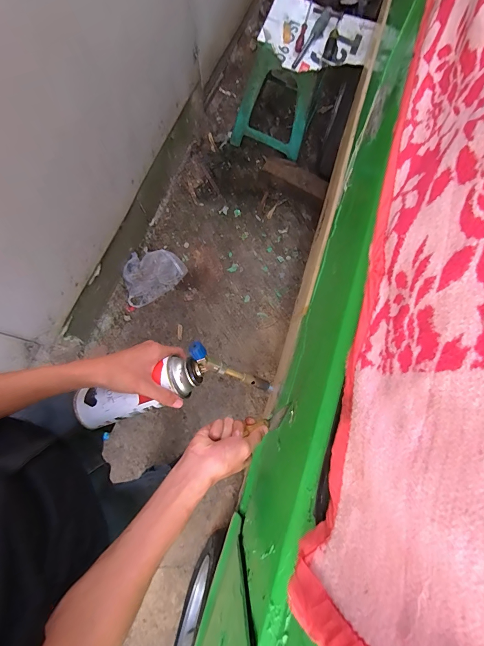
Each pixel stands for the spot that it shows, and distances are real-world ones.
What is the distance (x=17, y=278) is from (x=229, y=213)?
913 mm

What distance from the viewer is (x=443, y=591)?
0.185 metres

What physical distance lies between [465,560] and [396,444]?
8.3cm

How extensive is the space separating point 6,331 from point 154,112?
0.856m

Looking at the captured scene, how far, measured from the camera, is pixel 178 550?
3.920ft

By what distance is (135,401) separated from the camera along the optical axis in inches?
17.62

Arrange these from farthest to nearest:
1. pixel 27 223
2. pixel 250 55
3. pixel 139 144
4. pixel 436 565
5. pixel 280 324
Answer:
pixel 250 55
pixel 280 324
pixel 139 144
pixel 27 223
pixel 436 565

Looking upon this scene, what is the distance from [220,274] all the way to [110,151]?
0.602 metres

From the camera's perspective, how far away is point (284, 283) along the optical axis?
1.408m

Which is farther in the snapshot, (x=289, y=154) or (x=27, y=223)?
(x=289, y=154)

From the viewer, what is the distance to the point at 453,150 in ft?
1.044

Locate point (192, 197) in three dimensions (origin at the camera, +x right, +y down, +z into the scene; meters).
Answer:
(-0.222, -0.569, 1.451)

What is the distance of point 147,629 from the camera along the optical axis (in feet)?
3.729

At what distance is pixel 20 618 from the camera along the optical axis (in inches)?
11.70

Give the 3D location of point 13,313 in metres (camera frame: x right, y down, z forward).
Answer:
(-0.581, -0.024, 0.815)

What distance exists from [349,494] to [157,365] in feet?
0.932

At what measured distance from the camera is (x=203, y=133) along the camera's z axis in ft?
4.897

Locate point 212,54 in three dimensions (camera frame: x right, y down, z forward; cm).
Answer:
(-11.8, -106.5, 127.1)

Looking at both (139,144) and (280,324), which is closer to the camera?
(139,144)

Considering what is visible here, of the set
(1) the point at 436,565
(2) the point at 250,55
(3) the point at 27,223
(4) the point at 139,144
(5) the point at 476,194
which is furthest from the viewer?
(2) the point at 250,55

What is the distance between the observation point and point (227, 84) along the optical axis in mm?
1484

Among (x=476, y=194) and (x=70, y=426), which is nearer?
(x=476, y=194)

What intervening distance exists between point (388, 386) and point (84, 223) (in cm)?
99.2
